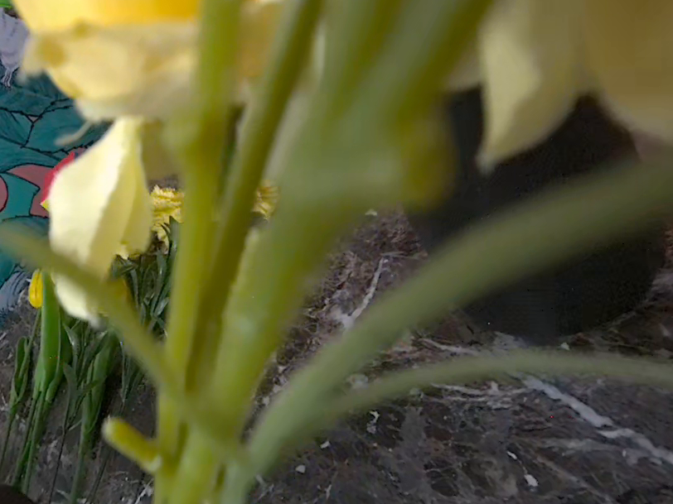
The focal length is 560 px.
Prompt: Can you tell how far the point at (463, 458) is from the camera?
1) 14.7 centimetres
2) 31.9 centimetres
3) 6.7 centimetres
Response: 2

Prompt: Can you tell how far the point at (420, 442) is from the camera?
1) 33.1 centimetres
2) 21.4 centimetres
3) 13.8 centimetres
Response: 1

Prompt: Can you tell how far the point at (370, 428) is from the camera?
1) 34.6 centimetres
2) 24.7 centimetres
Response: 1

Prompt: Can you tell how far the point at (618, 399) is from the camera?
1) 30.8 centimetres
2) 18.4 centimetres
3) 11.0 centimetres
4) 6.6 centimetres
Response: 1

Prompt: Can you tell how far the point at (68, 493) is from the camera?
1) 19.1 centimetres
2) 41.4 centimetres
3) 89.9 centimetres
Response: 2

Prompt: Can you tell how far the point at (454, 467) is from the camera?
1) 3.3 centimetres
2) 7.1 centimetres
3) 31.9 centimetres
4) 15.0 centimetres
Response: 3

